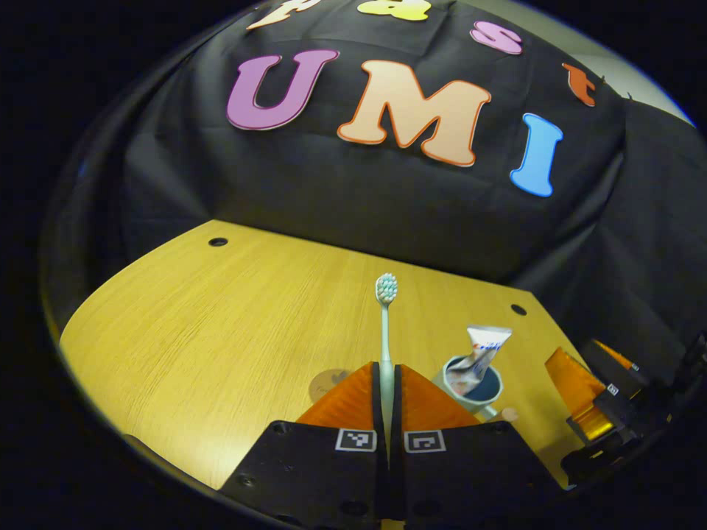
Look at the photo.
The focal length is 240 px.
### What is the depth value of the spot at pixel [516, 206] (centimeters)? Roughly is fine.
51

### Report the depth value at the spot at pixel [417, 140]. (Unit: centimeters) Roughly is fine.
47

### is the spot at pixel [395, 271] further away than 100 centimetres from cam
no

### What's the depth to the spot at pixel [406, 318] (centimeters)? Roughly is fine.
43

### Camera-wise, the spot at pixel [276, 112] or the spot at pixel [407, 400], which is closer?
spot at pixel [407, 400]

